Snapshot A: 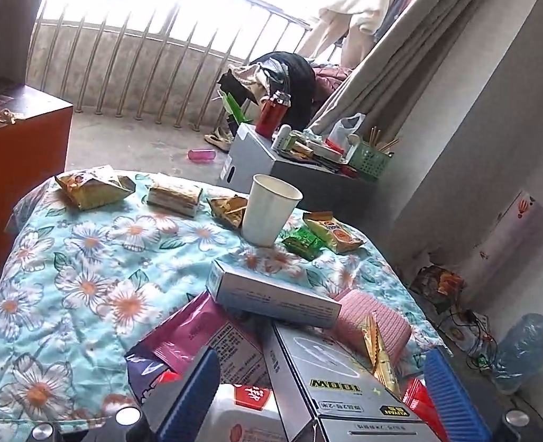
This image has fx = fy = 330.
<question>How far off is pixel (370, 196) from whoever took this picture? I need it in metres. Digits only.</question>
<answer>1.44</answer>
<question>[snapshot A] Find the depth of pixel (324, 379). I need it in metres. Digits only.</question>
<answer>0.20</answer>
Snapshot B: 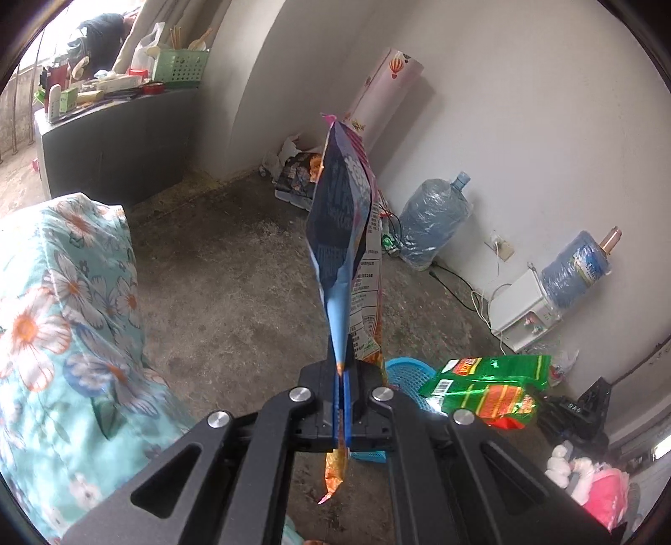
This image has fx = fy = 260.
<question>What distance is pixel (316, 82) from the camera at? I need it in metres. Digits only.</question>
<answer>0.96</answer>
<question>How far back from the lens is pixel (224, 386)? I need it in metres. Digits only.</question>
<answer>0.52</answer>
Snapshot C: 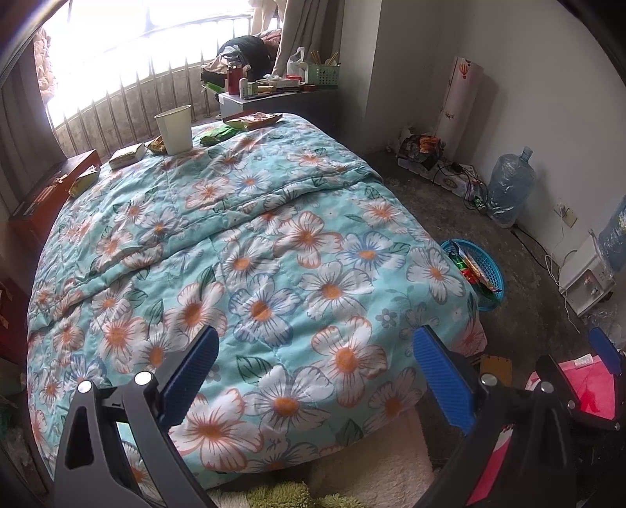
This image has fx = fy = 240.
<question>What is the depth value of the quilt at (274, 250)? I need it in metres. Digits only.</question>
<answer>0.24</answer>
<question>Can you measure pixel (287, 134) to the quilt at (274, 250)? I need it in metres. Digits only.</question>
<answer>0.27</answer>
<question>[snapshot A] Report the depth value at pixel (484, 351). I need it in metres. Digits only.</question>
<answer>1.25</answer>
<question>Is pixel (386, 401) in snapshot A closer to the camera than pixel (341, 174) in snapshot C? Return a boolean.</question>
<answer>true</answer>
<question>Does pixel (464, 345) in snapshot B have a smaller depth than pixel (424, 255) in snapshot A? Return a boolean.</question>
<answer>true</answer>
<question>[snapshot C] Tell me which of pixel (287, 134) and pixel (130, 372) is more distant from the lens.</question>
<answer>pixel (287, 134)</answer>
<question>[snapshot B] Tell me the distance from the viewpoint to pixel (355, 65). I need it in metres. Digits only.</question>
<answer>0.96</answer>
